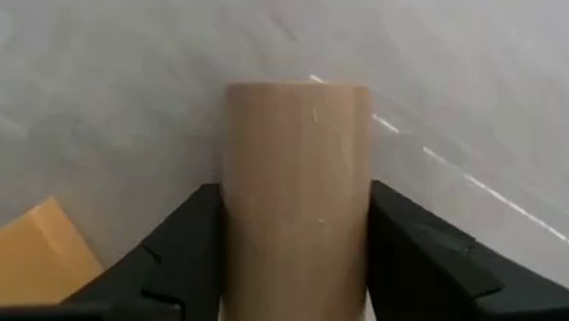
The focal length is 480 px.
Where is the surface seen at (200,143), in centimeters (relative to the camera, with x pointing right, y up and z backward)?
(-2.0, 0.4, -11.0)

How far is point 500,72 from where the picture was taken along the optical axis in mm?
121

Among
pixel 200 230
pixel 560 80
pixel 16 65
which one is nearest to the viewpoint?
pixel 200 230

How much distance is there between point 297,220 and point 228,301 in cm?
2.2

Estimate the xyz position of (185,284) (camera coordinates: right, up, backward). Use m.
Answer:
(-0.013, -0.016, -0.063)

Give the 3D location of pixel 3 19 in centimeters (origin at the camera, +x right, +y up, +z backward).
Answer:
(-6.2, 3.1, -9.9)

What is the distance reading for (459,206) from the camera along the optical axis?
0.123m

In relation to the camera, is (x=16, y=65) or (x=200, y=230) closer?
(x=200, y=230)

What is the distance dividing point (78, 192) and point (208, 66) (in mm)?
41

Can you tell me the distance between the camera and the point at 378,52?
0.115 meters

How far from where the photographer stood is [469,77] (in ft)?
0.394

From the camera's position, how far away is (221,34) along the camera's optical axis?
0.108 m

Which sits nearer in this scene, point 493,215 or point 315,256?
point 315,256

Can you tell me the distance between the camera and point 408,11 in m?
0.115

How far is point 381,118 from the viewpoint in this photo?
11.7cm

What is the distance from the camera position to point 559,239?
13.0cm

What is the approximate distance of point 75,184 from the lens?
0.347 ft

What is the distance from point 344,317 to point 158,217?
47mm

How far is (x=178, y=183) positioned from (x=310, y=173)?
0.038 meters

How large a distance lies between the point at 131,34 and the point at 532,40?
0.099 m

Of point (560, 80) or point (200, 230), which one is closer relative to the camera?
point (200, 230)

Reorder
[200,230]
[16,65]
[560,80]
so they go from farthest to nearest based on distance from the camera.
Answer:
[560,80]
[16,65]
[200,230]
